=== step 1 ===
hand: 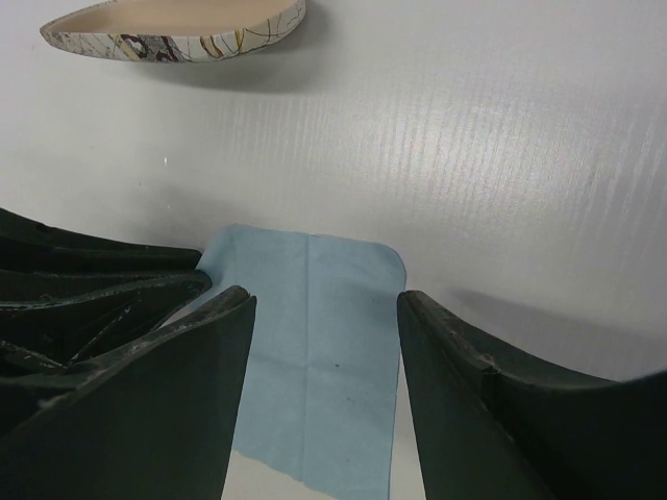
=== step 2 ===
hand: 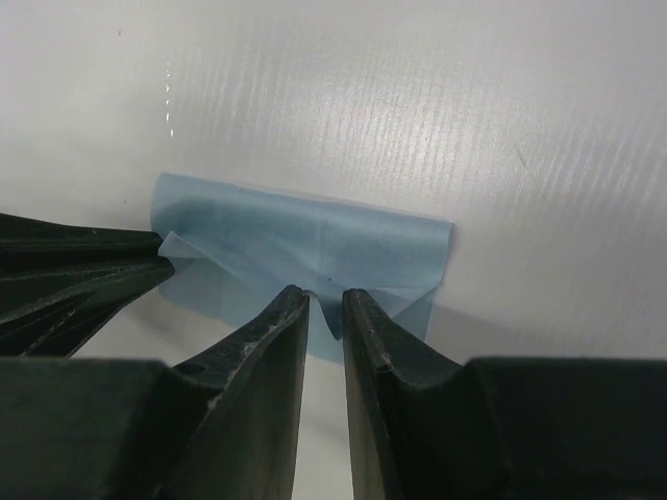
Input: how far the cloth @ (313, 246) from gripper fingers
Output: It measures 30 millimeters.
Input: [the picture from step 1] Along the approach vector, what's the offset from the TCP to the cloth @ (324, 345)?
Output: Approximately 13 millimeters.
